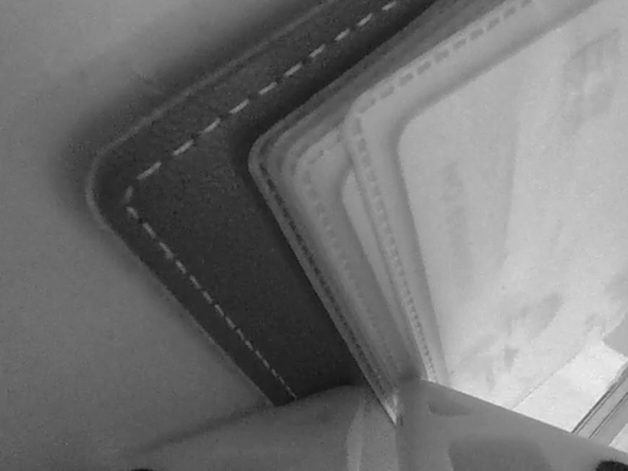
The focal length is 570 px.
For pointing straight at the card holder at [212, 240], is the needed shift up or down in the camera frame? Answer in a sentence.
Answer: That's a move up.
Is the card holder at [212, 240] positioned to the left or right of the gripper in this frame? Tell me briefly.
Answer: The card holder at [212, 240]? left.
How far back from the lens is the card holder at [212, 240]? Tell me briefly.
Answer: 60mm or so.
